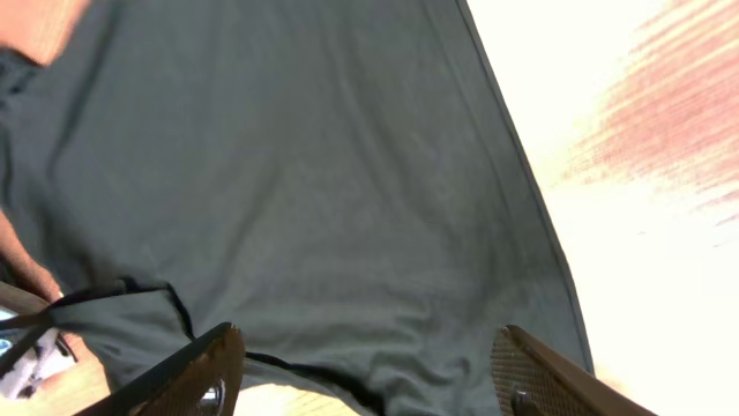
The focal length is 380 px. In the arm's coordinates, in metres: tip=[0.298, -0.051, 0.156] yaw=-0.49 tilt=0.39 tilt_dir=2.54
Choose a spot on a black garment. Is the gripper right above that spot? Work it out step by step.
Black garment: at (262, 154)
Spot straight below the gripper: (468, 170)
Gap right in the image: about -0.163 m
Gap up in the image: about -0.007 m (measured in the arm's xy plane; from this camera angle, the point appears above the landing spot)
Image right, in the arm's axes = (cos(yaw), sin(yaw)) = (cos(-0.49), sin(-0.49)) = (0.882, -0.471)
Image up, in the arm's axes = (-sin(yaw), cos(yaw)) = (0.471, 0.882)
Move = gap right * image right + gap up * image up = -0.163 * (0.882, -0.471) + (-0.007) * (0.471, 0.882) = (-0.147, 0.071) m
Target = tip + move = (0.298, -0.051) + (-0.147, 0.071) = (0.151, 0.020) m
Length of the move = sqrt((-0.147)^2 + 0.071^2) = 0.163 m
Lined up (within 0.02 m)? 0.163 >= 0.02, so no
